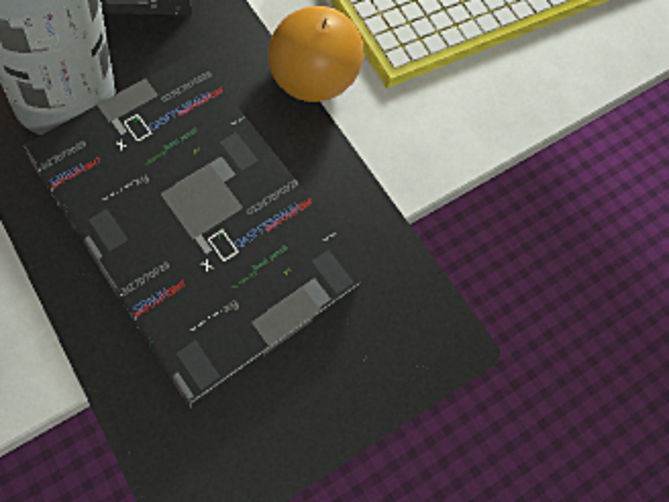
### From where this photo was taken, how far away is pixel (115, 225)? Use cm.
48.7 cm

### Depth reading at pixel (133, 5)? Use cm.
57.4 cm

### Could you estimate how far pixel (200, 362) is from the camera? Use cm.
46.9 cm

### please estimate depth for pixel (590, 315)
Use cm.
141.5 cm

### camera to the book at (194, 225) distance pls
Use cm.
50.0 cm

